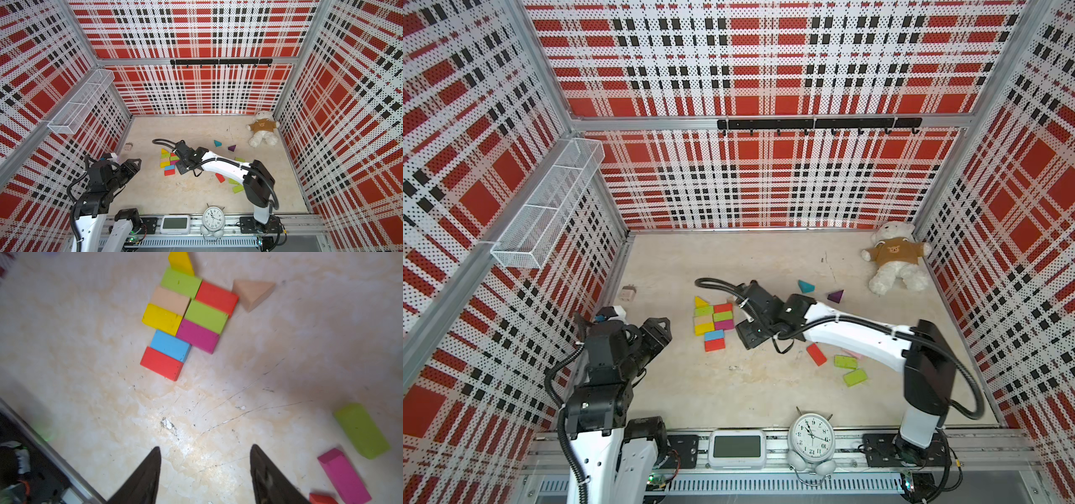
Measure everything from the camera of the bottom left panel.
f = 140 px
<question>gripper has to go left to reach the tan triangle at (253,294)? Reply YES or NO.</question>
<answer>NO</answer>
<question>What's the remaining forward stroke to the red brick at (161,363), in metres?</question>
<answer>0.136 m</answer>
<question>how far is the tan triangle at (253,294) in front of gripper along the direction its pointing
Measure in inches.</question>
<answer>6.0 in</answer>
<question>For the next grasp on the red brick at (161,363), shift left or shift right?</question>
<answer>left</answer>
